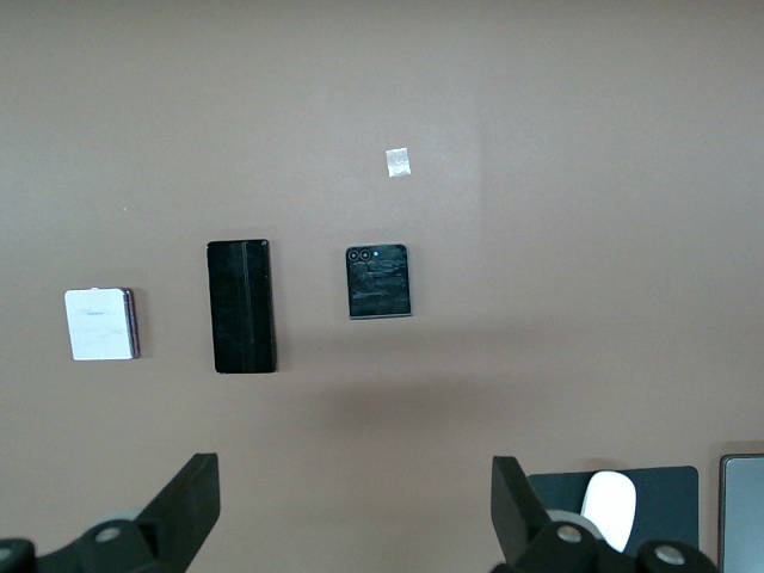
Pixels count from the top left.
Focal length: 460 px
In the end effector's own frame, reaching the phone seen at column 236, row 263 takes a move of 0.162 meters to the left, 0.062 meters up and 0.376 meters forward.
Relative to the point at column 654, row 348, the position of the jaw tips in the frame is lower.
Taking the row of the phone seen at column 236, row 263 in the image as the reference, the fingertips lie below it.
